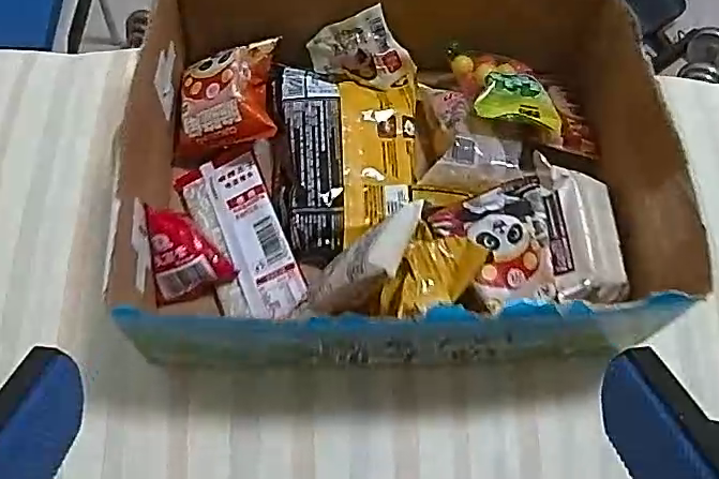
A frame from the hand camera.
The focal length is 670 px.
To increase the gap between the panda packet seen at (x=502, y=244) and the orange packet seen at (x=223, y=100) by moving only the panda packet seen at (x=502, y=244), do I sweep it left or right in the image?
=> right
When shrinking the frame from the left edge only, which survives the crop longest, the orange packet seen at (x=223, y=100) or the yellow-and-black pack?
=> the yellow-and-black pack
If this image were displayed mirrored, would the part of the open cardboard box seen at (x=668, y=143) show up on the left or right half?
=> left
